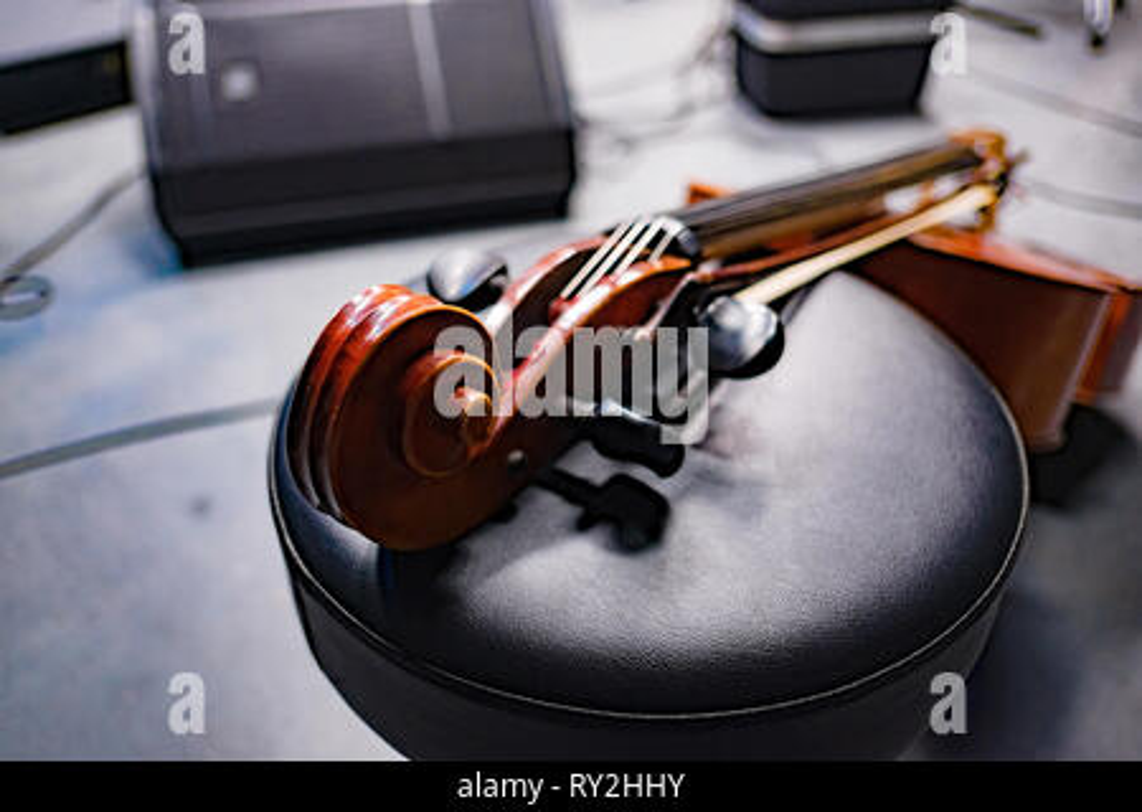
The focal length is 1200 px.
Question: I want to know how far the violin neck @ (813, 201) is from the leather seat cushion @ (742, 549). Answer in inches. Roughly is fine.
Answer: 9 inches

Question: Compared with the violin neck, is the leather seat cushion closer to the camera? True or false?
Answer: true

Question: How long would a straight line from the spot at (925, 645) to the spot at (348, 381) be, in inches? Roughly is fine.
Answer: 10 inches

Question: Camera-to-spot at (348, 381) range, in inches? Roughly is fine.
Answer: 16 inches

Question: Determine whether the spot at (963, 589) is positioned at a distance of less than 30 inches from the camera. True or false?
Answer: true

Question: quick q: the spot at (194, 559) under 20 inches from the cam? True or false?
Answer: false

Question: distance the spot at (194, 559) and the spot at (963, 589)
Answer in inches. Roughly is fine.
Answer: 16 inches

